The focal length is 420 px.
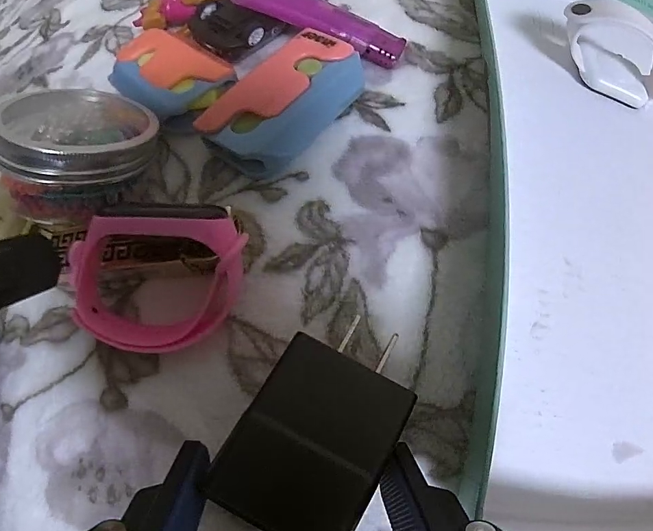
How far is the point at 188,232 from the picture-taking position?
0.393 ft

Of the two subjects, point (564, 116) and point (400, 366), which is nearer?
point (400, 366)

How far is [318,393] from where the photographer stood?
104 millimetres

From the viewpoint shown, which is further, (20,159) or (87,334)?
(87,334)

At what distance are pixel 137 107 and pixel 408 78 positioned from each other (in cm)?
11.7

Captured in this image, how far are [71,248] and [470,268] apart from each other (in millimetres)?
138

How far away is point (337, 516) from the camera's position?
0.089m

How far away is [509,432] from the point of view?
11.8cm

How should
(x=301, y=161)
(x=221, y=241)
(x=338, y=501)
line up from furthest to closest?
(x=301, y=161)
(x=221, y=241)
(x=338, y=501)

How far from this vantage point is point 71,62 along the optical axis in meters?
0.214

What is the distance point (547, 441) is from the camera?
0.379ft

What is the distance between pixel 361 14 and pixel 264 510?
224 mm

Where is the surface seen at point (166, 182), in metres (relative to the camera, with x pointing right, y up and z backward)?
(-0.066, 0.037, -0.166)

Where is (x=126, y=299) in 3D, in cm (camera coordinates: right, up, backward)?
(-7.6, -1.1, -14.9)

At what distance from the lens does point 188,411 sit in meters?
0.132

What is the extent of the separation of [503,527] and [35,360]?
19.0cm

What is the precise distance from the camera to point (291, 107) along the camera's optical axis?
15.2cm

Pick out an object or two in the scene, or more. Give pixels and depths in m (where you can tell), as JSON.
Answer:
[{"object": "pink watch band", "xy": [159, 282]}, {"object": "teal tray", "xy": [625, 303], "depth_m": 0.129}, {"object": "purple tube", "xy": [317, 18], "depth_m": 0.167}, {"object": "black plug adapter", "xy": [310, 447], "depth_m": 0.097}, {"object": "black toy car", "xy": [235, 25], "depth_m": 0.166}, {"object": "white clip", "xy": [615, 53]}]
